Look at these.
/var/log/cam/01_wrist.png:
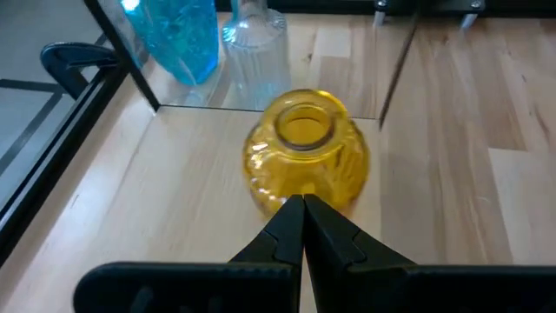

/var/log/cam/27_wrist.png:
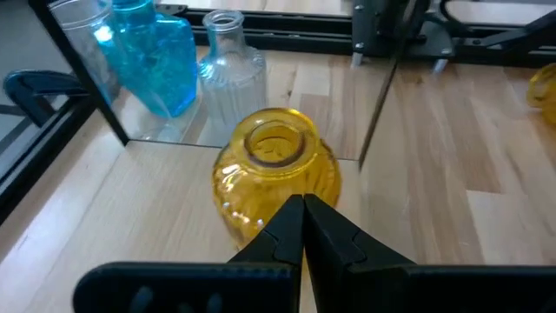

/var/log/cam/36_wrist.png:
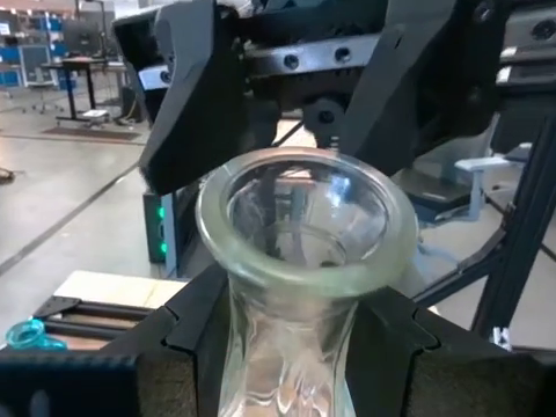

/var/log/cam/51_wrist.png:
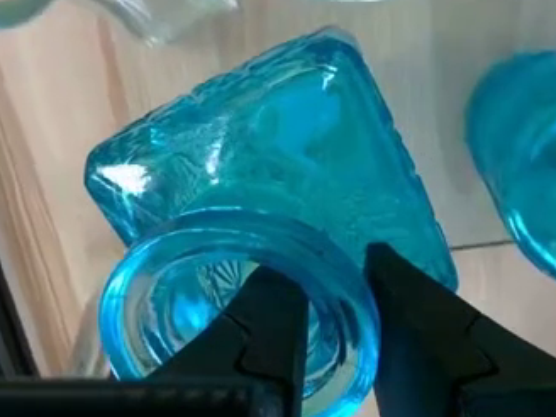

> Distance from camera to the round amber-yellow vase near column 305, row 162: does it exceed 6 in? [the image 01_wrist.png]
nope
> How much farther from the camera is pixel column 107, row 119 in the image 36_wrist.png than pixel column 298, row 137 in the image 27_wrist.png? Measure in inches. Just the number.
215.8
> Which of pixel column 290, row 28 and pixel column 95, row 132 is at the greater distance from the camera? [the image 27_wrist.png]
pixel column 290, row 28
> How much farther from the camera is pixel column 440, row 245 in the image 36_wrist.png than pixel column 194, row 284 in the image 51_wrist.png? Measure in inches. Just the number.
100.7
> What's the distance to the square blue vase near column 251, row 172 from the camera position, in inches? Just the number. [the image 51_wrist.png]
4.2
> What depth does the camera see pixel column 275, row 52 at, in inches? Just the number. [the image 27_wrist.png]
15.9
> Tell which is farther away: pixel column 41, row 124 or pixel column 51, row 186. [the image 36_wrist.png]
pixel column 41, row 124
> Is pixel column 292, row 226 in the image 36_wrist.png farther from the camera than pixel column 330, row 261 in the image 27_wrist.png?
yep
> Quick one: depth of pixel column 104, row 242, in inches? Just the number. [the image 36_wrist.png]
102.8
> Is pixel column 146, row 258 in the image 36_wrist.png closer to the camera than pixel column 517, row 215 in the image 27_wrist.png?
nope
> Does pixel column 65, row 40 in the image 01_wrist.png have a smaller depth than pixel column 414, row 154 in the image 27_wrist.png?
nope
